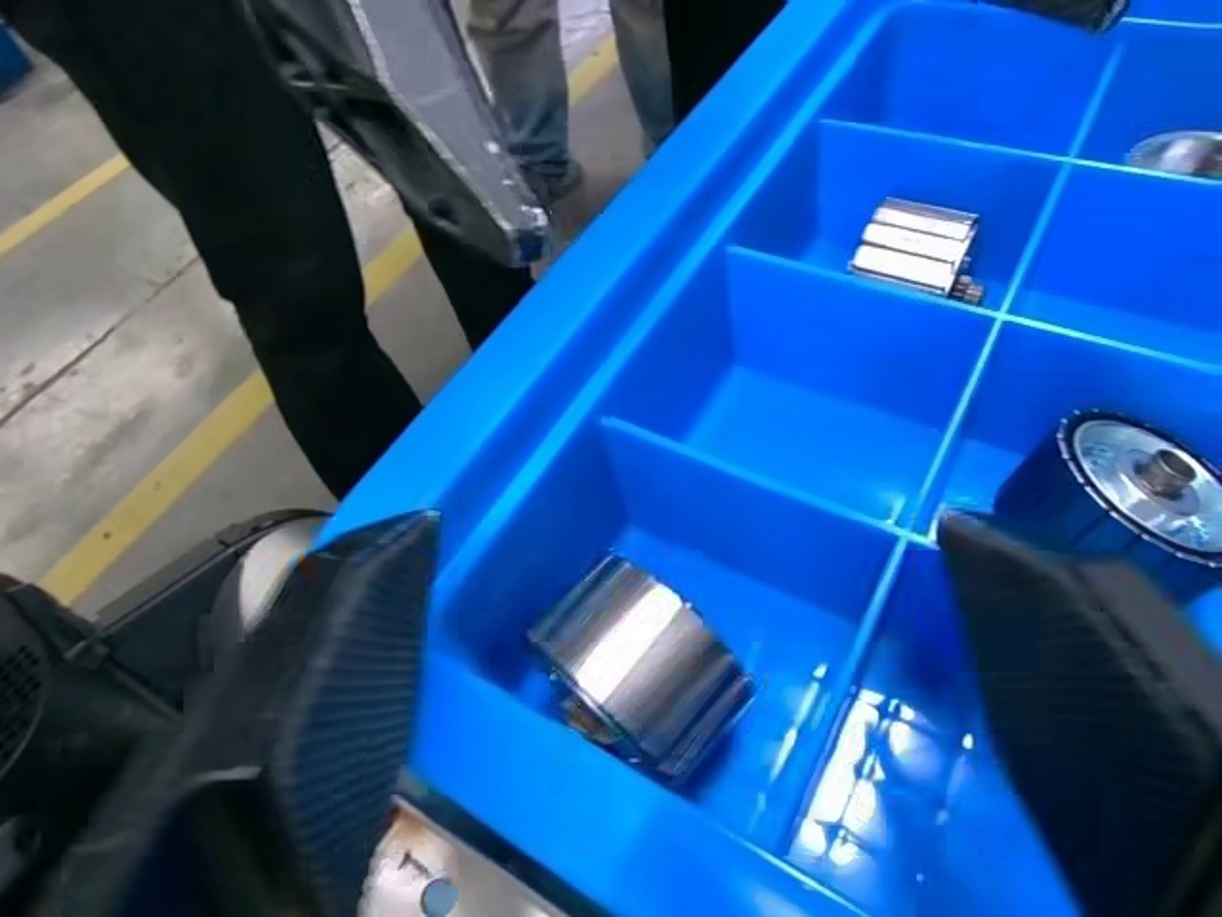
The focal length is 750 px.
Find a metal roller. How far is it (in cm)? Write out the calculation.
Position in the image: (652, 679)
Edge pixels: (565, 598), (710, 744)
Apparent size = sqrt((710 - 565)^2 + (744 - 598)^2) = 206 px
True size ≈ 3.3 cm
Distance from the camera = focal length * true size / apparent size = 750 * 3.3 / 206 = 12.0 cm
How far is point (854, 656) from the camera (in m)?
0.111
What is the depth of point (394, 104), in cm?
8.5
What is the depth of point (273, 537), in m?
0.330
